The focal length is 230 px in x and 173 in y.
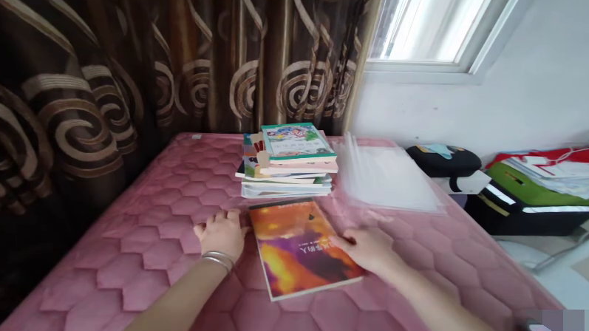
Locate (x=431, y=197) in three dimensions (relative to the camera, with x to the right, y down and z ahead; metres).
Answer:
(0.322, 0.094, 0.610)

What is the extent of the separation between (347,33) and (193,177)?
27.50 inches

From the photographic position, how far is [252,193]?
1.918 ft

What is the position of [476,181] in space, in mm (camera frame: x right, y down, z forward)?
(810, 85, 1153)

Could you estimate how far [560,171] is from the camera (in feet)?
4.048

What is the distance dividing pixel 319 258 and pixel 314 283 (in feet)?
0.162

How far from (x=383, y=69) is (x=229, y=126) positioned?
67.8 centimetres

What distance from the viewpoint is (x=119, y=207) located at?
0.521 m

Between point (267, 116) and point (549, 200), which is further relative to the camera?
point (549, 200)

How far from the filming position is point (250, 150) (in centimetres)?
63.9

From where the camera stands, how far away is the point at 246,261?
1.469ft

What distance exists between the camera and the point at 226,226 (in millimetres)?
435

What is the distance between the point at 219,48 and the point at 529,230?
6.261 ft

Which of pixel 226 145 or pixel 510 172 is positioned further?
pixel 510 172

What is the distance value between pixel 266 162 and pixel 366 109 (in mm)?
695

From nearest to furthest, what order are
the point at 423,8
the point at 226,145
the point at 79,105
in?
1. the point at 79,105
2. the point at 226,145
3. the point at 423,8

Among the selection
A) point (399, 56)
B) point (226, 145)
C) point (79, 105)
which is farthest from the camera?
point (399, 56)

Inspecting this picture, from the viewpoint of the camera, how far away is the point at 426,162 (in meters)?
1.096

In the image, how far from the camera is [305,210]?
54.0cm

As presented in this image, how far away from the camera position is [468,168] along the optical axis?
111.3 centimetres

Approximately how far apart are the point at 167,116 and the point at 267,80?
36.3cm

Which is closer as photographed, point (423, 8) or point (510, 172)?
point (423, 8)

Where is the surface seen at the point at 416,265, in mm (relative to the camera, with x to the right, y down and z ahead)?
(211, 227, 478)
